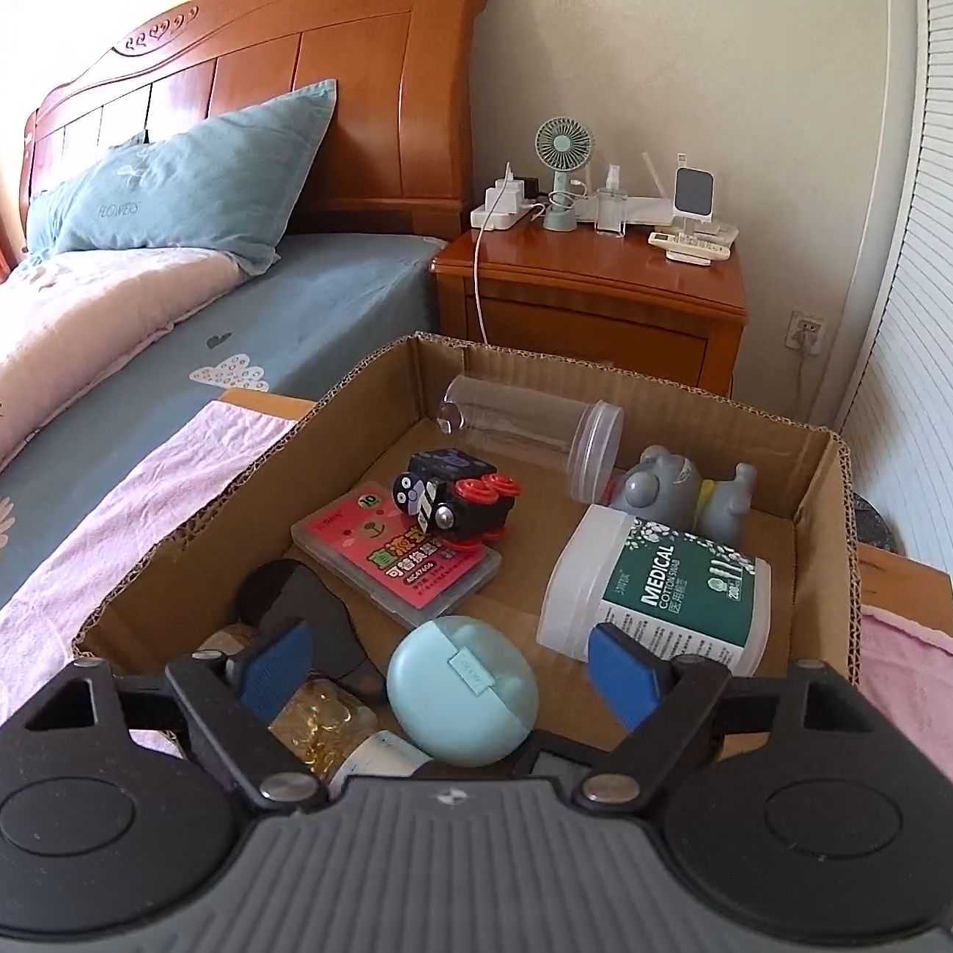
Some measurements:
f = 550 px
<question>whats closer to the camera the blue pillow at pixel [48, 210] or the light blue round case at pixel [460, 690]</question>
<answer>light blue round case</answer>
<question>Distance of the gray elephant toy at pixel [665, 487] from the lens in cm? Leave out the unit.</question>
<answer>23.5</answer>
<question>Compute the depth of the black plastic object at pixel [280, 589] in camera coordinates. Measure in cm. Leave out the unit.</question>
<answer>23.6</answer>
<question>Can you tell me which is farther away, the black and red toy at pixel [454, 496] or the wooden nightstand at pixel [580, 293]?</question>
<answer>wooden nightstand</answer>
